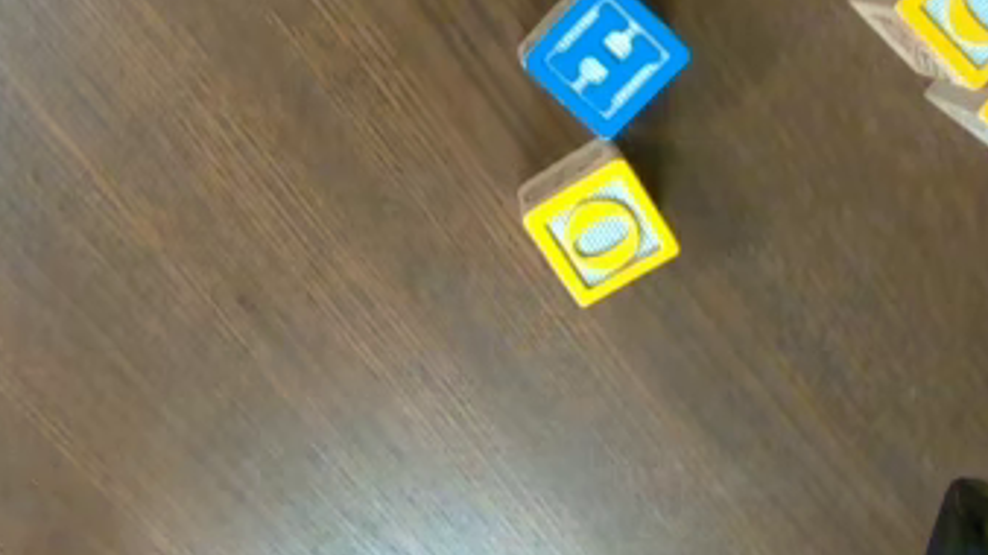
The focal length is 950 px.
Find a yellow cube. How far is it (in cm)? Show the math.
Position in the image: (591, 217)
Edge pixels: (556, 163), (630, 279)
Span in pixels = √((630 − 556)² + (279 − 163)²) = 138 px
Real span ≈ 3.6 cm
Depth = focal length × real span ÷ span in pixels = 950 × 3.6 ÷ 138 = 24.8 cm
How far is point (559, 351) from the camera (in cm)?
28.9
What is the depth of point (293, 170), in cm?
28.0
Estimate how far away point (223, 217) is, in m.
0.29
